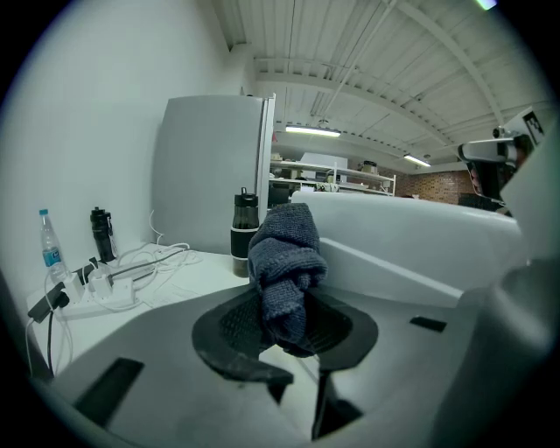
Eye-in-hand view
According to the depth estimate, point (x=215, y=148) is fifty-one centimetres from the camera.
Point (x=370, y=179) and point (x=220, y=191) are four hundred thirty-one centimetres apart.
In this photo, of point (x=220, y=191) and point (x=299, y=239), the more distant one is point (x=220, y=191).
